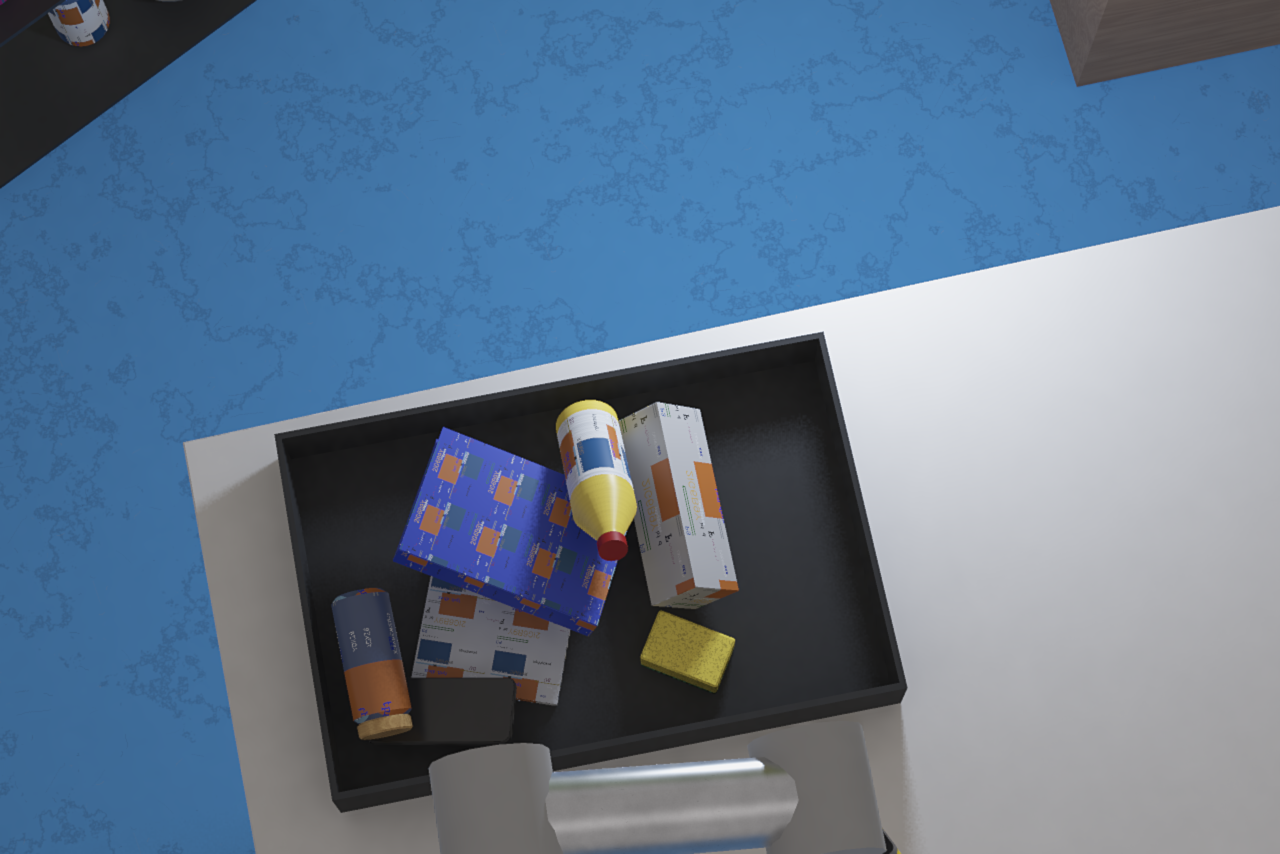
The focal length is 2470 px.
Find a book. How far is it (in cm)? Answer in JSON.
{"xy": [504, 534], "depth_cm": 256.6}
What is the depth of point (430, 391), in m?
2.73
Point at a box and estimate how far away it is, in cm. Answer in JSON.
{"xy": [677, 507], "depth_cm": 258.5}
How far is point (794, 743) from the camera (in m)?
2.00
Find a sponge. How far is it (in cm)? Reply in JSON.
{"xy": [687, 652], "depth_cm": 259.4}
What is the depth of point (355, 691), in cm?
253.6
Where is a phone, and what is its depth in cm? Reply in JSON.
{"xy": [458, 711], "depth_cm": 257.8}
